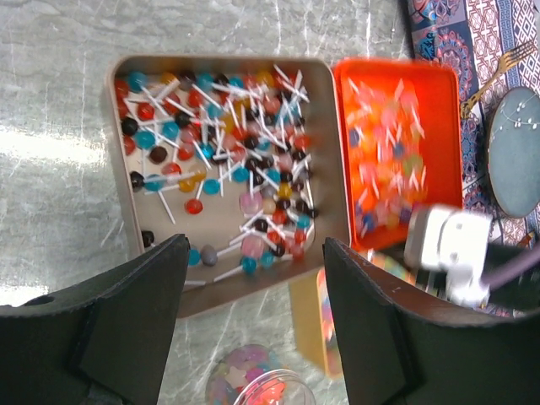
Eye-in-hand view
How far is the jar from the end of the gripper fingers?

~19.1 cm.

